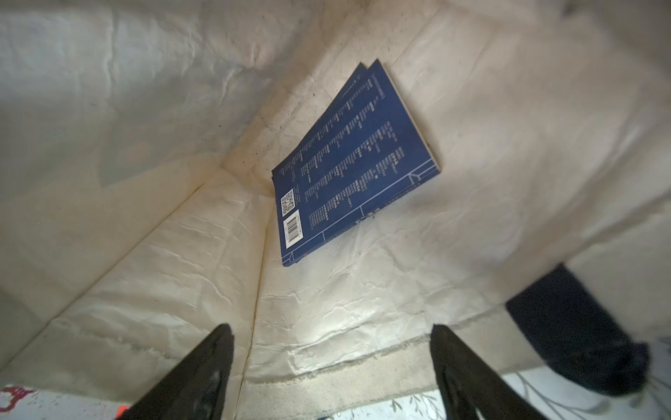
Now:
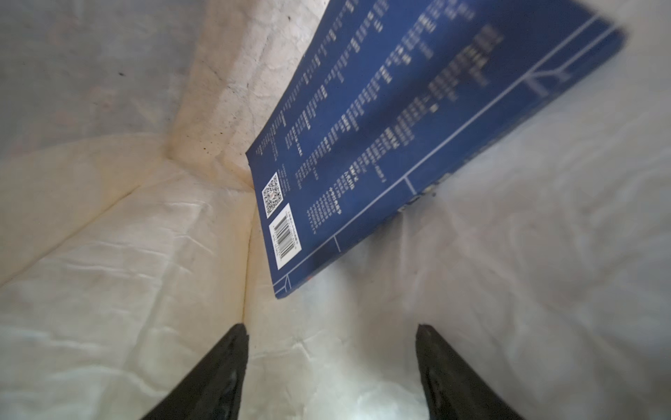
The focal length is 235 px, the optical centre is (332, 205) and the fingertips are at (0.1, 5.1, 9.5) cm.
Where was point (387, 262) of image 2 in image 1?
[348, 249]
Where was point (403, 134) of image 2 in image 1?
[362, 185]
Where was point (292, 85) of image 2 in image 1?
[309, 135]
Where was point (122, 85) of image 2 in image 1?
[218, 130]
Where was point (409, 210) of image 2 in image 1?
[362, 223]
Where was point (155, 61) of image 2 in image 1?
[237, 120]
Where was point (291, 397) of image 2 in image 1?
[286, 319]
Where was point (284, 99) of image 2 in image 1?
[303, 143]
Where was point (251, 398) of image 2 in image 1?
[263, 316]
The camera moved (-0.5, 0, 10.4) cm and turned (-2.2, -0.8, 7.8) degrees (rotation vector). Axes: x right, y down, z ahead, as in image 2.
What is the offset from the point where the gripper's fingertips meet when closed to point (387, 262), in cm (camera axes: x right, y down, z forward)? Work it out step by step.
In image 1: (348, 249)
Lens distortion: small
Without the rotation = (348, 249) rotated by (2.2, 0.8, -7.8) degrees = (356, 237)
Disparity in x = 356 - 387 = -31 px
Pixels from centre = 356 - 332 = 24 px
Depth = (focal length * move right - pixels from centre * move ahead) / disparity = (235 * (-0.5) - 24 * 10.4) / (-31) = (-117.5 - 249.6) / (-31) = -367.1 / (-31) = 11.8 cm
Right of the camera ~ 2.8 cm
Down from the camera ~ 2.7 cm
From the fingertips = (right, down, depth) - fingertips = (2.8, 2.7, 11.8) - (0.1, 5.1, 9.5) = (2.7, -2.4, 2.3) cm
Between the fingers? no
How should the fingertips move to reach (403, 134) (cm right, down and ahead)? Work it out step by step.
In image 1: (362, 185)
Lens distortion: small
Without the rotation = (362, 185) rotated by (2.2, 0.8, -7.8) degrees = (362, 172)
Disparity in x = 362 - 403 = -41 px
Pixels from centre = 362 - 332 = 30 px
Depth = (focal length * move right - pixels from centre * move ahead) / disparity = (235 * (-0.5) - 30 * 10.4) / (-41) = (-117.5 - 312) / (-41) = -429.5 / (-41) = 10.5 cm
Right of the camera ~ 3.1 cm
Down from the camera ~ -3.0 cm
From the fingertips = (right, down, depth) - fingertips = (3.1, -3.0, 10.5) - (0.1, 5.1, 9.5) = (3.0, -8.1, 1.0) cm
Between the fingers? no
